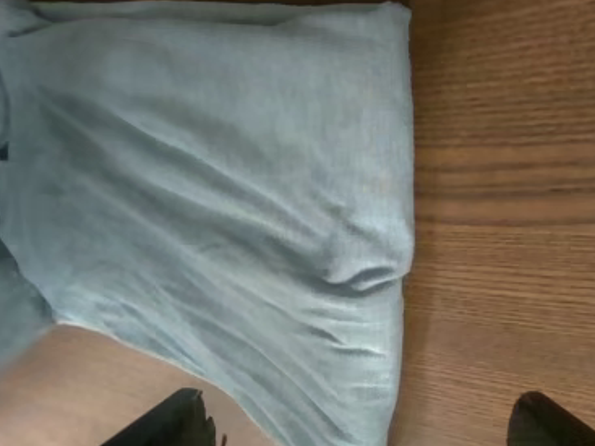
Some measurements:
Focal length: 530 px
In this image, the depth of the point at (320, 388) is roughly 23.9 centimeters.
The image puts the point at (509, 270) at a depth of 18.2 centimeters.
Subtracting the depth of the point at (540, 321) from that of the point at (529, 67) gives -2.7 centimeters.
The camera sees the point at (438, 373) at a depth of 21.9 centimeters.
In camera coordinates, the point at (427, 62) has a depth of 17.4 centimeters.
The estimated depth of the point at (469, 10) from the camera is 16.0 centimeters.
